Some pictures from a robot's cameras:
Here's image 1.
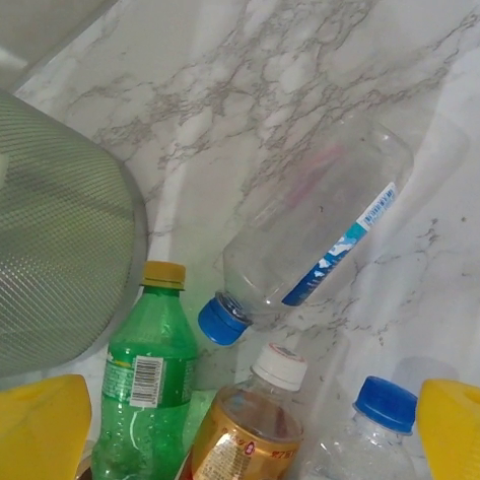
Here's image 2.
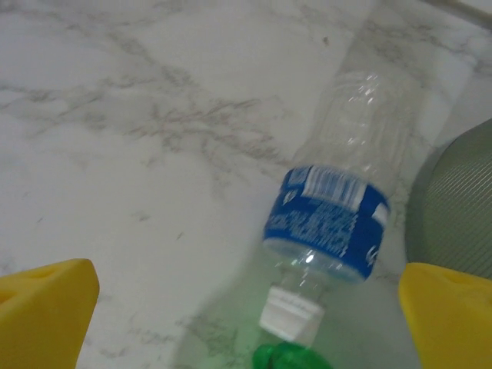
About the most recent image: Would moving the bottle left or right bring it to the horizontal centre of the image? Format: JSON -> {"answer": "left"}
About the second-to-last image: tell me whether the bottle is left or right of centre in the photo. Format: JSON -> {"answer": "left"}
